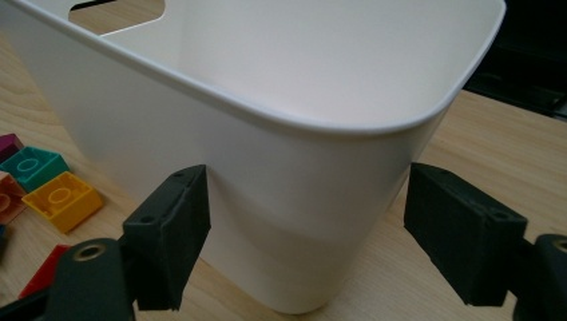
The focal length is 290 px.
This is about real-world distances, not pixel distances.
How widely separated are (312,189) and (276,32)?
23.1cm

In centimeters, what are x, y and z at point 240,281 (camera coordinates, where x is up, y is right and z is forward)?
(-7.0, -2.5, 16.7)

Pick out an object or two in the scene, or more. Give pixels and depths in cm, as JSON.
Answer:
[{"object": "orange block", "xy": [62, 198], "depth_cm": 20.7}, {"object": "teal block", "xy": [34, 166], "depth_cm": 22.5}]

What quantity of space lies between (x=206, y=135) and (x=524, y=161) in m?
0.336

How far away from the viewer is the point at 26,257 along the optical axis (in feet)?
0.623

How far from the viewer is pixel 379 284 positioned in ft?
0.625

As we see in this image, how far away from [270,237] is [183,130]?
0.042 meters

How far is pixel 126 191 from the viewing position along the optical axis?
22.2cm

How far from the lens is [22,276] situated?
18.1cm

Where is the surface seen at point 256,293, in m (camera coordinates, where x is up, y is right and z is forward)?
(-0.074, -0.015, 0.162)

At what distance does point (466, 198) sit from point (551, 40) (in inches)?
64.83

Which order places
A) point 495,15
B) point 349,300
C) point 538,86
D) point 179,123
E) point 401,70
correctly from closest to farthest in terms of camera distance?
point 179,123
point 495,15
point 349,300
point 401,70
point 538,86

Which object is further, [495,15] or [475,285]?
[495,15]

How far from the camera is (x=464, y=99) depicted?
36.6 centimetres

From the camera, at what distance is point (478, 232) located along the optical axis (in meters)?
0.067

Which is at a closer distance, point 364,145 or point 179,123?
point 364,145

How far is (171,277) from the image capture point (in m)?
0.067

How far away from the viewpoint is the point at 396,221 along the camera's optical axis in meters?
0.227
